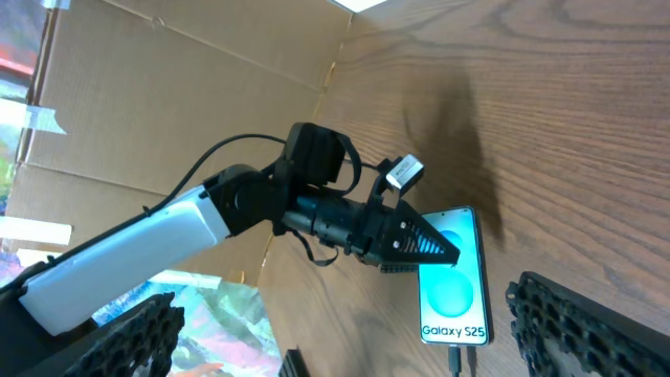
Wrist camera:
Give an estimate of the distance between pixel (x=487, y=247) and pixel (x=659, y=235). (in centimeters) 14.1 cm
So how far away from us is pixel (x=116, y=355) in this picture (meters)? 0.074 m
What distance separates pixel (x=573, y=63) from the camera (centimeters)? 33.1 cm
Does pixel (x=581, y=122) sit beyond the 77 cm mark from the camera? nope
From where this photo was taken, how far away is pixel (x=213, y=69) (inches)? 32.0 in
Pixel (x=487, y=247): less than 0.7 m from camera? yep
